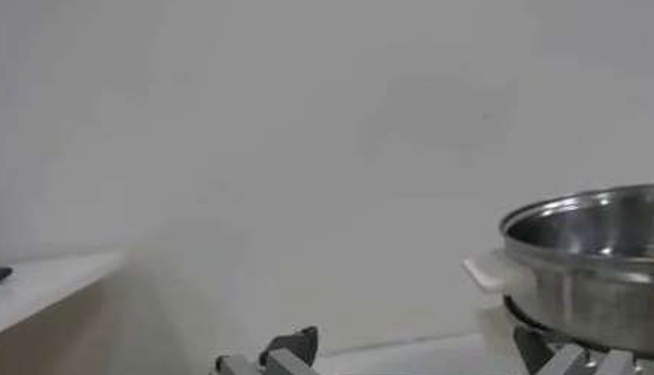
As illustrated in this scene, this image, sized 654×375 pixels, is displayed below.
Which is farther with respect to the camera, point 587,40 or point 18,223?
point 18,223

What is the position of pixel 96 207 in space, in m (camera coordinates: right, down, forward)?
(-0.323, 0.030, 0.739)

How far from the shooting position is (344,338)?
746mm

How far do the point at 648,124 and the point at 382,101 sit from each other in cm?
39.2

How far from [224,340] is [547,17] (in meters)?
0.663

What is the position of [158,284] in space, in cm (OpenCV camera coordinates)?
(-24.5, 14.5, 75.1)

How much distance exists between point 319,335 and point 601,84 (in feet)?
1.824

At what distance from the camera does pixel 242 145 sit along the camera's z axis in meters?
0.710

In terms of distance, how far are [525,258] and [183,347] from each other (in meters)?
0.571

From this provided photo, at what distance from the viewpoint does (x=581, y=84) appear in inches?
26.07

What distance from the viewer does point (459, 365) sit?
63.7 centimetres

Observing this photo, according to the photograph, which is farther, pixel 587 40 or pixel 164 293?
pixel 164 293

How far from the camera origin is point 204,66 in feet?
2.285

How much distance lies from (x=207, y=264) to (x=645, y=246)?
58.0 cm

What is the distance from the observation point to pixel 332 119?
69.5 centimetres

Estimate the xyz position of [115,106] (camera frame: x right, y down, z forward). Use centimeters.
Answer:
(-28.3, -10.8, 71.4)

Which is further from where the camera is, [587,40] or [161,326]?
[161,326]

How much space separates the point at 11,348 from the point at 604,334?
2.683ft

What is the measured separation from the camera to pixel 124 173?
72.9 centimetres

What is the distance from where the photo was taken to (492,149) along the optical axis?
68.5 centimetres

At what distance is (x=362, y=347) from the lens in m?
0.743
